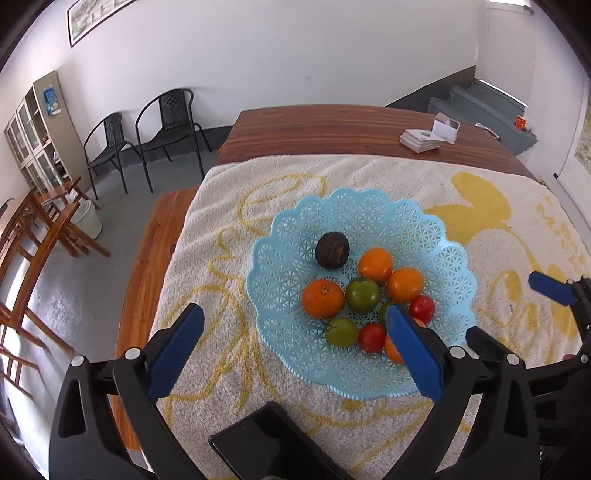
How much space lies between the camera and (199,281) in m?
0.25

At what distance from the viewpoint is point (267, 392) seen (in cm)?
17.0

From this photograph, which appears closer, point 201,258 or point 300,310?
point 300,310

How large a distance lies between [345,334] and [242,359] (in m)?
0.10

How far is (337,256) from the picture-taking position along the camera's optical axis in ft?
0.76

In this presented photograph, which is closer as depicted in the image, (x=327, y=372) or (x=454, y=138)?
(x=327, y=372)

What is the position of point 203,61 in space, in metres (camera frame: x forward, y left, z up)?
(1.322, 0.741, 1.494)

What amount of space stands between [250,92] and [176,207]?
1.34m

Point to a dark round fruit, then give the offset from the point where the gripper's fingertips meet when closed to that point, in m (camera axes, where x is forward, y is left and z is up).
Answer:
[332, 249], offset (0.099, -0.040, 0.028)

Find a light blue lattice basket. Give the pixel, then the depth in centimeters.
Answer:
(288, 236), 23.6 centimeters

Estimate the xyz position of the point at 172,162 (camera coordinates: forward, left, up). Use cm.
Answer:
(197.4, 122.5, 81.1)

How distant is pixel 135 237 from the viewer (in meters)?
1.36

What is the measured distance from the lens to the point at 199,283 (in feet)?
0.80

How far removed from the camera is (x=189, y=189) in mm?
892

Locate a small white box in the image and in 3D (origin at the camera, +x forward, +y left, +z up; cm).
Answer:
[447, 127], at (45.6, -41.9, 31.2)

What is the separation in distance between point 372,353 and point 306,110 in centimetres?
65.8

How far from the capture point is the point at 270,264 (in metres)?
0.21

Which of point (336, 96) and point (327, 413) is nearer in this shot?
point (327, 413)

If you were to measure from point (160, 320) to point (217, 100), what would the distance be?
6.470ft

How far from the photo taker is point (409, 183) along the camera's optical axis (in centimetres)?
34.4
